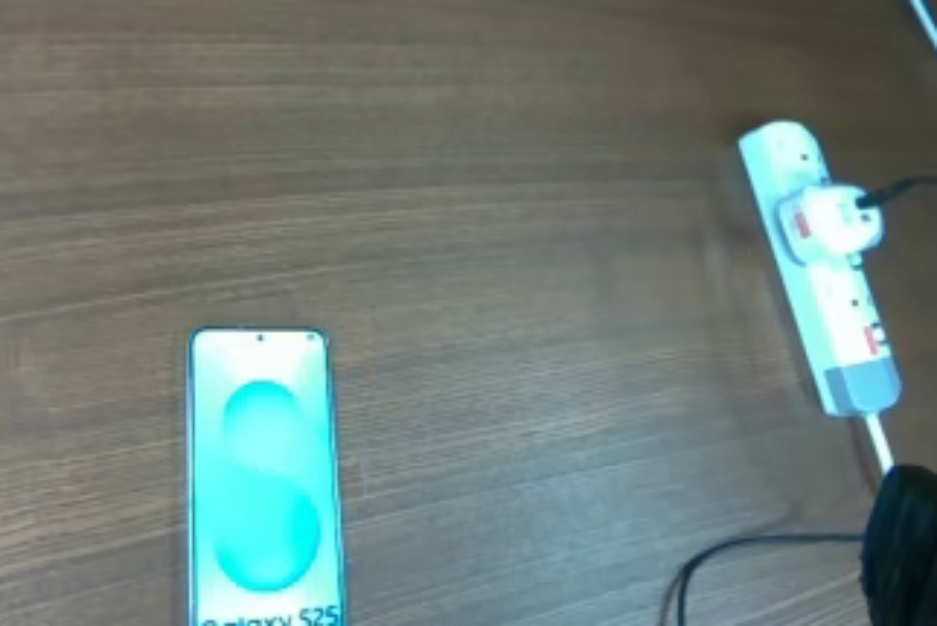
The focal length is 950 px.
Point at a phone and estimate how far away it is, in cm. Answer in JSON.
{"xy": [263, 420], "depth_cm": 44.8}
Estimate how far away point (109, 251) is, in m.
0.449
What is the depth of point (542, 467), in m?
0.511
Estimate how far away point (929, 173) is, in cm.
77.1
